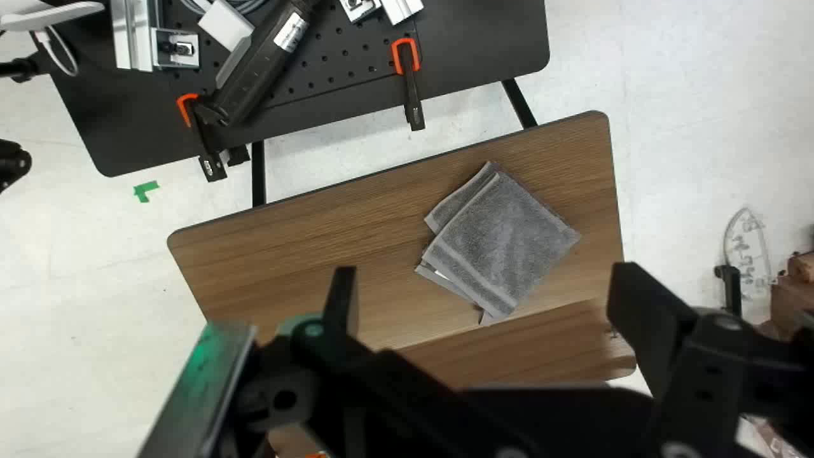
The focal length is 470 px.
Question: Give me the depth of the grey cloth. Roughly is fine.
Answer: The scene depth at the grey cloth is 0.67 meters.

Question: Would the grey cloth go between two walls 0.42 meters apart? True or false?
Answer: True

